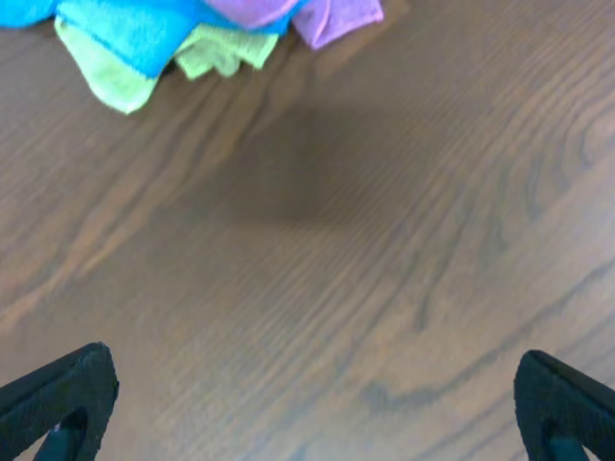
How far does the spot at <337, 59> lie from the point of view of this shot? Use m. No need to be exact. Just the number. 0.32
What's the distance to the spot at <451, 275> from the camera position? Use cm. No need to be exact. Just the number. 27
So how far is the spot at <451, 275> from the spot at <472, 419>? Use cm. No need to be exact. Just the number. 9
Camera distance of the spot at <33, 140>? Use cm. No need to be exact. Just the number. 32
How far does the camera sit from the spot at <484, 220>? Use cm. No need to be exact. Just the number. 27
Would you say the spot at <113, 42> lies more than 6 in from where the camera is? yes
